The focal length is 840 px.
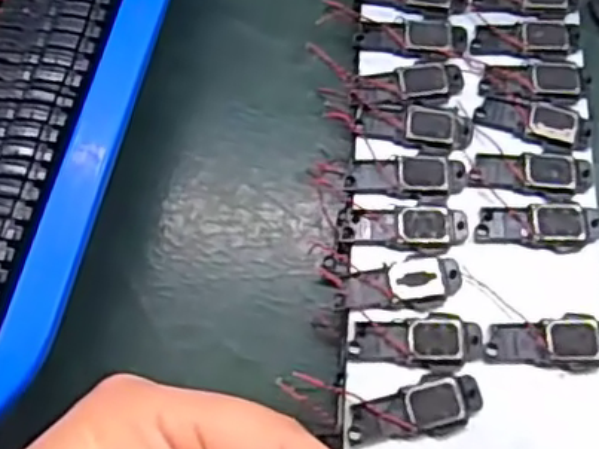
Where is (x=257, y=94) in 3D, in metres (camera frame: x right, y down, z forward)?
(-0.015, -0.048, 0.305)

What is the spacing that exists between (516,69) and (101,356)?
0.550 feet

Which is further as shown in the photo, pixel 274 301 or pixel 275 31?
pixel 275 31

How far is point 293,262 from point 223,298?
0.026 metres

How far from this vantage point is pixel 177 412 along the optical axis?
0.655ft

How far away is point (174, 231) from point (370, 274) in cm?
6.9

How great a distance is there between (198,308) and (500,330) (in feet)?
0.314

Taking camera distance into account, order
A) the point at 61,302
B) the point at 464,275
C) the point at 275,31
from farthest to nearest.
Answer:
the point at 275,31 > the point at 464,275 > the point at 61,302

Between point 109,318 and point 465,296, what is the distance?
0.372 feet

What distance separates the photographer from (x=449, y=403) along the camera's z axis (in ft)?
0.812

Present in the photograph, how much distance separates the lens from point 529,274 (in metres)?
0.265

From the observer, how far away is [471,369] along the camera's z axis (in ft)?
0.841

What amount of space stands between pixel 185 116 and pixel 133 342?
8.1cm

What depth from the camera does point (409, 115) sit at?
10.98 inches

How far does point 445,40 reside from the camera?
28.7cm

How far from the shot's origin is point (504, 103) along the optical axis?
282mm

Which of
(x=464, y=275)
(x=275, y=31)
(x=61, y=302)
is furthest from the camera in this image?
(x=275, y=31)

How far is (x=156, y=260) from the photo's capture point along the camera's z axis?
0.281 m

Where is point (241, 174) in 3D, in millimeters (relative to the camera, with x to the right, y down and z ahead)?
(-20, -18, 293)

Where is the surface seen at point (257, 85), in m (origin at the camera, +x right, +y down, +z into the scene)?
(-0.015, -0.052, 0.306)

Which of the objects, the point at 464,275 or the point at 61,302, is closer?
the point at 61,302

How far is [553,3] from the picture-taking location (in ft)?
0.964

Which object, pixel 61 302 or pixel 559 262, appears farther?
pixel 559 262
